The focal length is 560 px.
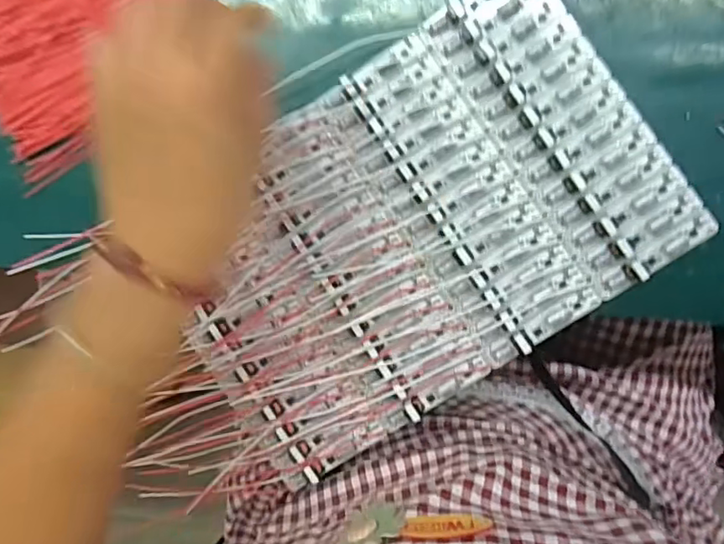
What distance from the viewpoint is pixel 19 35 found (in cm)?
34.0

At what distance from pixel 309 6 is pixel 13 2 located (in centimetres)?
18.8

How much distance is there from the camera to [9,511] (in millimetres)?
264

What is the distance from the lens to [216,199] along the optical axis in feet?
0.755

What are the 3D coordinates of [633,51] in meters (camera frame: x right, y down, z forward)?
(0.155, -0.126, 0.313)

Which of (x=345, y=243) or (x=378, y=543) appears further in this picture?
(x=345, y=243)

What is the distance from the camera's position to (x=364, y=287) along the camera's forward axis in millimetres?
343

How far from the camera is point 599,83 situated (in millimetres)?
315

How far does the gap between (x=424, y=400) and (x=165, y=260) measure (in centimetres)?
18.4

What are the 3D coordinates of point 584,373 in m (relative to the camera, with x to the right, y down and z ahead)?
(0.168, 0.076, 0.424)

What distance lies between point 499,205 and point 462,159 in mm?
35

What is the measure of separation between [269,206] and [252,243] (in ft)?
0.096

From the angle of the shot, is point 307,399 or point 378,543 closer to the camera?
point 378,543

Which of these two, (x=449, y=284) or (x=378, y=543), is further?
(x=449, y=284)

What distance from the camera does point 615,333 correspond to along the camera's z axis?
0.425m

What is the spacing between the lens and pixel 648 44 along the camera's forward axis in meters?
0.312

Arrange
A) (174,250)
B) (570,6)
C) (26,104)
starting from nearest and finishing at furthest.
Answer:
(174,250)
(570,6)
(26,104)

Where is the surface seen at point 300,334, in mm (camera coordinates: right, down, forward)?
(-38, 39, 351)

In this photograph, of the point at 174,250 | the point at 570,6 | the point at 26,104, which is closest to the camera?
the point at 174,250

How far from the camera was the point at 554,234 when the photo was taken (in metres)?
0.325

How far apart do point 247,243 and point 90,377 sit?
0.426 feet

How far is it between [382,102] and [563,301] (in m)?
0.160

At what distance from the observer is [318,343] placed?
352 millimetres
